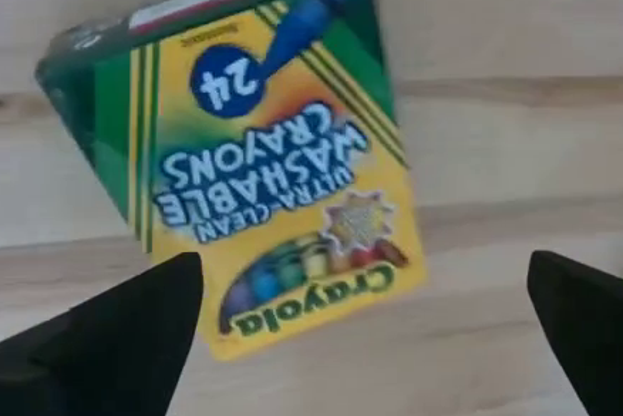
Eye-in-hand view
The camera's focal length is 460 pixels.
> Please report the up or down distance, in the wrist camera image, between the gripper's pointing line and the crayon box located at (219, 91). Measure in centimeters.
up by 4.2
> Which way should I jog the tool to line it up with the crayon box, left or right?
left
